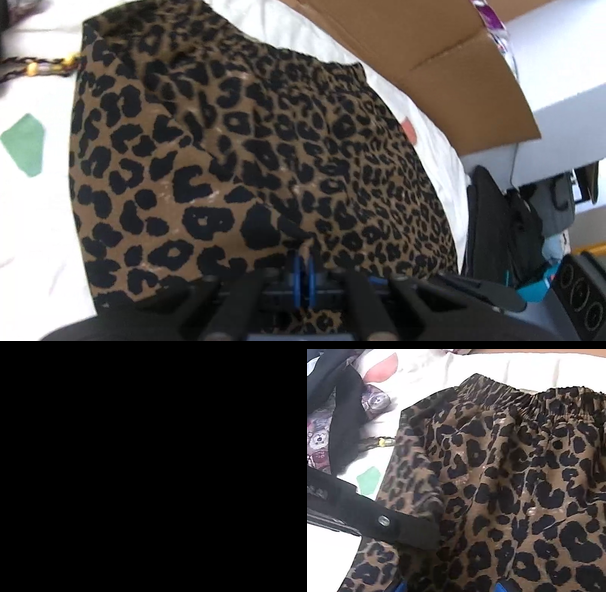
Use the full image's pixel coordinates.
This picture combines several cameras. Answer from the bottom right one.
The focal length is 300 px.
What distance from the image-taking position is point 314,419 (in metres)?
0.43

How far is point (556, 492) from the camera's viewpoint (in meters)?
0.26

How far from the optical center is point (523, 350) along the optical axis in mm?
490

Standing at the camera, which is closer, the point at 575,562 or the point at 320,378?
the point at 575,562

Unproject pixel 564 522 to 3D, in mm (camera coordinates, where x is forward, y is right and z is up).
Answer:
(216, 84, -39)

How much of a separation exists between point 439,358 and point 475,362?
3.17 inches

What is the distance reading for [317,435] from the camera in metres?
0.42

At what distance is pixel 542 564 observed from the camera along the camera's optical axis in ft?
0.69

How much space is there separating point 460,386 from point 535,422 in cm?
14.7

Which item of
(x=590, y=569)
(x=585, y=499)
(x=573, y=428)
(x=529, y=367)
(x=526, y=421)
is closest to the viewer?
(x=590, y=569)

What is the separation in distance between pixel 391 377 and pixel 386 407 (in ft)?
0.22

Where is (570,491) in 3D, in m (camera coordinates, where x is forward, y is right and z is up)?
(0.241, 0.098, -0.016)

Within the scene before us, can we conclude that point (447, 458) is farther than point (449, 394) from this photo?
No

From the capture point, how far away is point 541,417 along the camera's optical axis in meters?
0.31

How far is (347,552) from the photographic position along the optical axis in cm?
31.9

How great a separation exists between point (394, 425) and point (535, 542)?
0.946 ft

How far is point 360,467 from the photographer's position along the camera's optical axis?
15.99 inches

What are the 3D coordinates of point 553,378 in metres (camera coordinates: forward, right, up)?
(0.366, 0.128, 0.125)

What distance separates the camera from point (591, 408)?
0.29 m

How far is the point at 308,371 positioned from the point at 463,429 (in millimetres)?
378

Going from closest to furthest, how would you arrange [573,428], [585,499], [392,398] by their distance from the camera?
1. [585,499]
2. [573,428]
3. [392,398]

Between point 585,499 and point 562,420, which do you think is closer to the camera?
point 585,499

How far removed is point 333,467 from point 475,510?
0.832 ft
